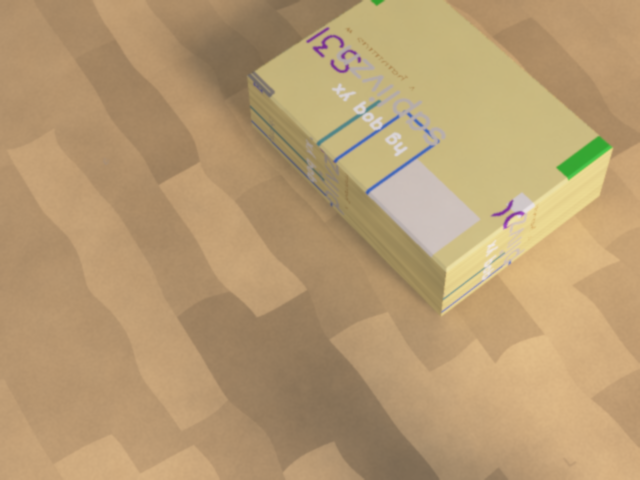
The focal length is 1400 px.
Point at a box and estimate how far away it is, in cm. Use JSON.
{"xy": [428, 142], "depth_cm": 41.1}
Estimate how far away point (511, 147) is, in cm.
41.0
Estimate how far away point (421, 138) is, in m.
0.412
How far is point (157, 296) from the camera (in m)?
0.418
